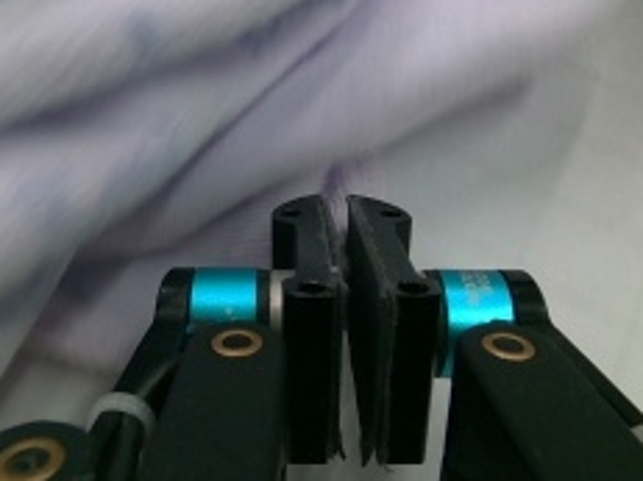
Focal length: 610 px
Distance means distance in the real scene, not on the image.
### What is the distance between the point at [68, 126] and the point at [535, 307], measured point to point? Tell me briefly.
Just about 2.6 inches.

### Can you tell how far the point at [235, 187] is from the camera? Tell me briefly.
The camera is 3.7 inches from the point at [235, 187].

### Estimate how far from the lens the point at [402, 376] is. Tell me briefly.
It's roughly 3.0 inches from the lens.

### Between the point at [68, 126] and the point at [463, 221], what's closest to the camera? Tell me briefly.
That would be the point at [68, 126].

### I want to know how far the point at [366, 79] is from the camera. Tell me briefly.
Approximately 4.0 inches.

### how far away is the point at [463, 221] from the point at [235, 187]
Tell me briefly.
It comes to 1.9 inches.

### What distance separates the point at [123, 26] from the camera? Tell me briefly.
About 3.0 inches.

### Is the camera more than 5.2 inches away from the point at [535, 307]? Return a boolean.
False

